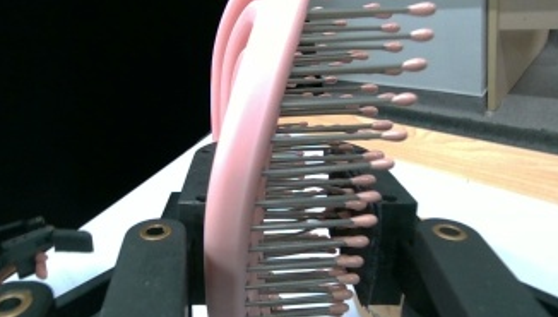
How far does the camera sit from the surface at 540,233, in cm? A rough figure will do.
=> roughly 34 centimeters
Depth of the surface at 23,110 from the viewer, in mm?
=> roughly 1046 millimeters
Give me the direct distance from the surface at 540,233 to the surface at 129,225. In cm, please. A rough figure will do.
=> roughly 46 centimeters
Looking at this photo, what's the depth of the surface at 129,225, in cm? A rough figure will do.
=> roughly 51 centimeters
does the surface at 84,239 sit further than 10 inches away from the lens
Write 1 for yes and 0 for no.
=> 1
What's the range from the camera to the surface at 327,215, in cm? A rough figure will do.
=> roughly 8 centimeters
